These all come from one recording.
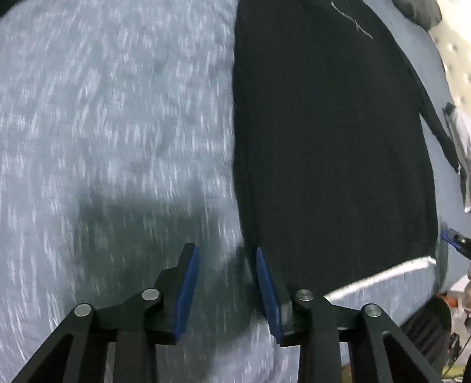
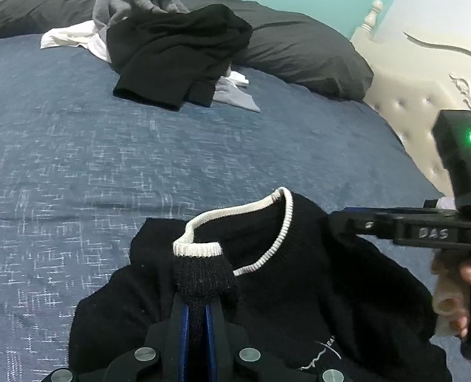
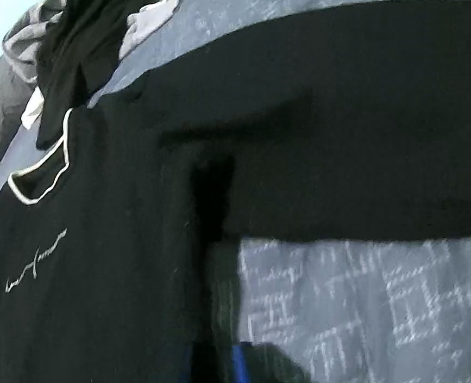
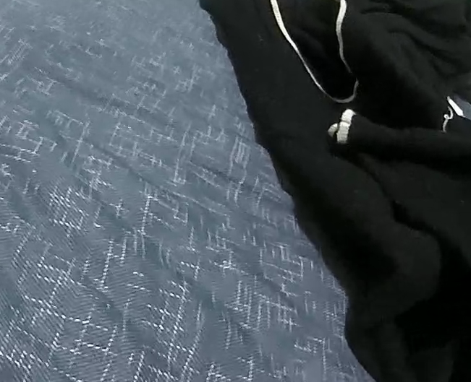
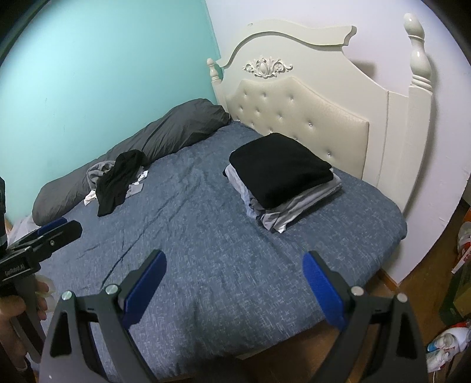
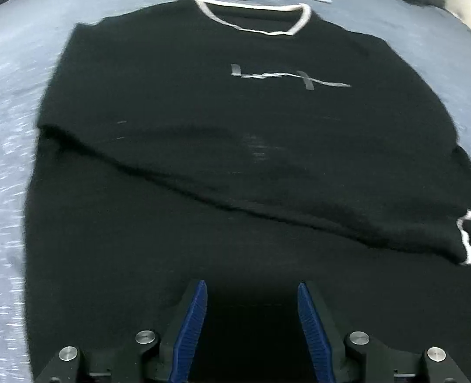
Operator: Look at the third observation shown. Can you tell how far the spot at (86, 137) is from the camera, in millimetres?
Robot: 291 millimetres
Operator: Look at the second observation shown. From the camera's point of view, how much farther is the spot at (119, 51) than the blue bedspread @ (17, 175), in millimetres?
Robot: 258 millimetres
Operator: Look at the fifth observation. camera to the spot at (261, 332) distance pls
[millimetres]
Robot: 303 millimetres
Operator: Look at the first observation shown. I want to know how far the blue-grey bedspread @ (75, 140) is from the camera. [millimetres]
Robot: 113 millimetres
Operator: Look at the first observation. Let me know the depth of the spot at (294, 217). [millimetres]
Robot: 172 millimetres
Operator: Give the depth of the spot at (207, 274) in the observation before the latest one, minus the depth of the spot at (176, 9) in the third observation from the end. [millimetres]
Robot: 75 millimetres
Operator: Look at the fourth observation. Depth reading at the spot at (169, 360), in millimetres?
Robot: 154 millimetres
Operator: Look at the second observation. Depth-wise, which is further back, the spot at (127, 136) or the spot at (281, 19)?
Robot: The spot at (281, 19)
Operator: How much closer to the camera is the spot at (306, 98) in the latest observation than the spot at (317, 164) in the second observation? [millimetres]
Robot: 281 millimetres
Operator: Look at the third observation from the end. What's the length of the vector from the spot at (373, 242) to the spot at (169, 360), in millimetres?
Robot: 127 millimetres
